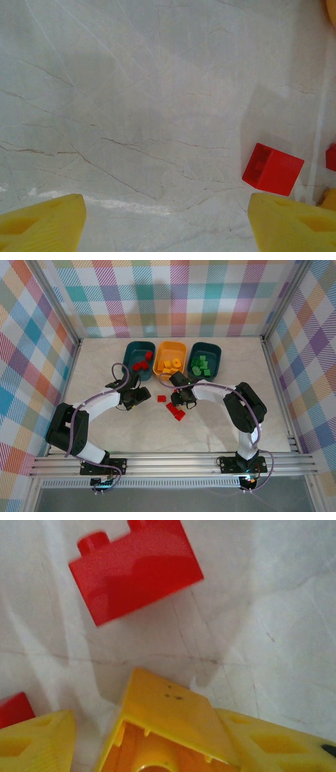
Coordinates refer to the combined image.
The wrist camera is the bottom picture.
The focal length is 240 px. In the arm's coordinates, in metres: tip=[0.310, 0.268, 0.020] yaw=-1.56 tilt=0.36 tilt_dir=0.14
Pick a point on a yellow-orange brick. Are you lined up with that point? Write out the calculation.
Yellow-orange brick: at (167, 718)
Spot straight below the gripper: (140, 721)
Offset right in the picture ≈ 0.009 m
Offset up in the picture ≈ 0.013 m
Picture right, in the arm's axes = (cos(yaw), sin(yaw)) = (cos(-1.56), sin(-1.56)) = (0.011, -1.000)
Picture up, in the arm's axes = (-sin(yaw), cos(yaw)) = (1.000, 0.011)
Move = offset right × picture right + offset up × picture up = 0.009 × (0.011, -1.000) + 0.013 × (1.000, 0.011) = (0.013, -0.009) m
New position = tip + move = (0.310, 0.268) + (0.013, -0.009) = (0.323, 0.259) m
Length of the move = √(0.013² + (-0.009)²) = 0.016 m
Lined up (within 0.02 m)? 0.016 < 0.02, so yes
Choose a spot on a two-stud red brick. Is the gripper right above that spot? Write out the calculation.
Two-stud red brick: at (135, 566)
Spot straight below the gripper: (140, 721)
Offset right in the picture ≈ 0.001 m
Offset up in the picture ≈ 0.055 m
Picture right, in the arm's axes = (cos(yaw), sin(yaw)) = (cos(-1.56), sin(-1.56)) = (0.011, -1.000)
Picture up, in the arm's axes = (-sin(yaw), cos(yaw)) = (1.000, 0.011)
Move = offset right × picture right + offset up × picture up = 0.001 × (0.011, -1.000) + 0.055 × (1.000, 0.011) = (0.055, 0.000) m
New position = tip + move = (0.310, 0.268) + (0.055, 0.000) = (0.365, 0.268) m
Length of the move = √(0.055² + 0.000²) = 0.055 m
Lined up (within 0.02 m)? 0.055 ≥ 0.02, so no
